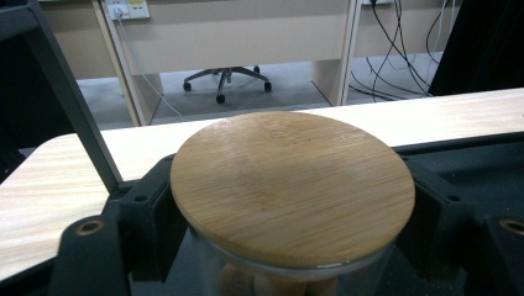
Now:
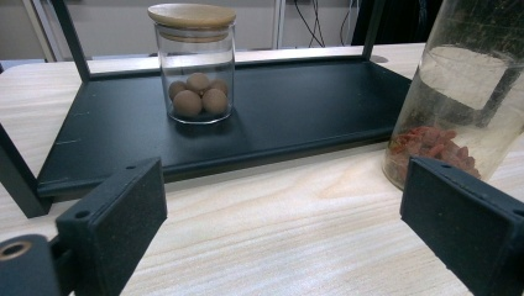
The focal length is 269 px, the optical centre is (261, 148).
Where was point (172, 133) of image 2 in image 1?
out of view
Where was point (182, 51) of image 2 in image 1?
out of view
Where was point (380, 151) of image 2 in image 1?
out of view
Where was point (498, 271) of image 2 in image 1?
on the gripper
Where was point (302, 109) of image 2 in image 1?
out of view
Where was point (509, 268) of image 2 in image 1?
on the gripper
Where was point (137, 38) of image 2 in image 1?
[201, 54]
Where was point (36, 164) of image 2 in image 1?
out of view
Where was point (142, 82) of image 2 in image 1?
hidden
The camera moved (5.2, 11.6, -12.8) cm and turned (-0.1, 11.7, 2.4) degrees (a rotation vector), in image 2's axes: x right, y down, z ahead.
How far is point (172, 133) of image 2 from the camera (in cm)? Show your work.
In image 1: out of view, so can't triangulate
Depth by eye ≈ 22.2 cm
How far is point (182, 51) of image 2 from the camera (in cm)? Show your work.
In image 1: out of view, so can't triangulate
Depth by eye ≈ 20.0 cm
